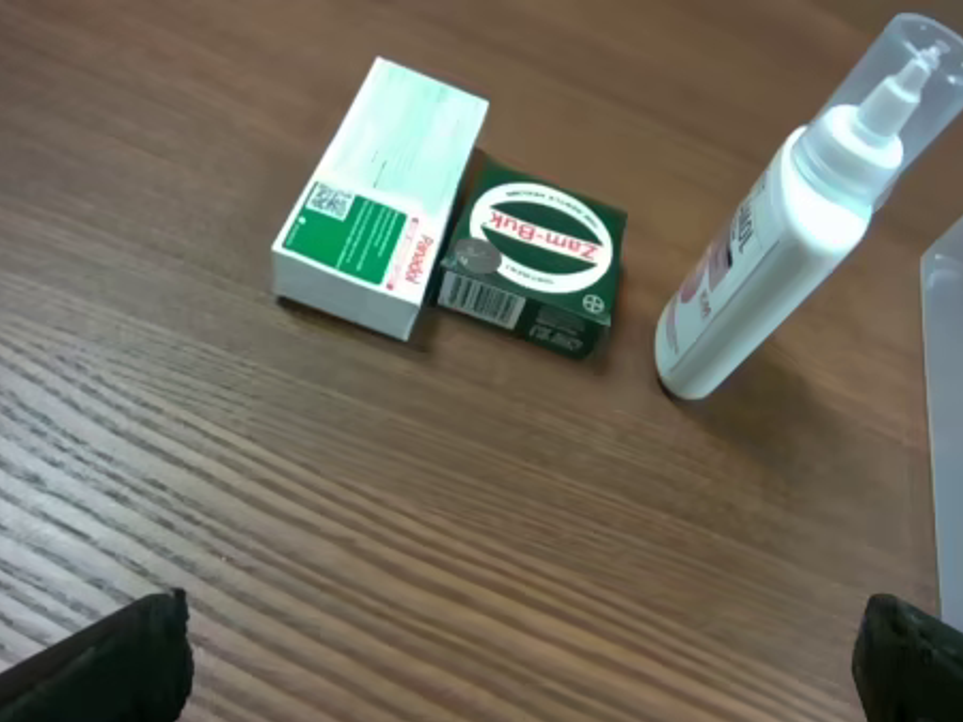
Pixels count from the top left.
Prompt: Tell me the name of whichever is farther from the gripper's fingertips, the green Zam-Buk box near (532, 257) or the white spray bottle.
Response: The green Zam-Buk box

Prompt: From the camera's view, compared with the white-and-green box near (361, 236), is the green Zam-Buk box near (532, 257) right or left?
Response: Right

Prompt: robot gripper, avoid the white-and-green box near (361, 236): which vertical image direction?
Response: Down

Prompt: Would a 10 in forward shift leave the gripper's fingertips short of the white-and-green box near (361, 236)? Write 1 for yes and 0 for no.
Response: 0

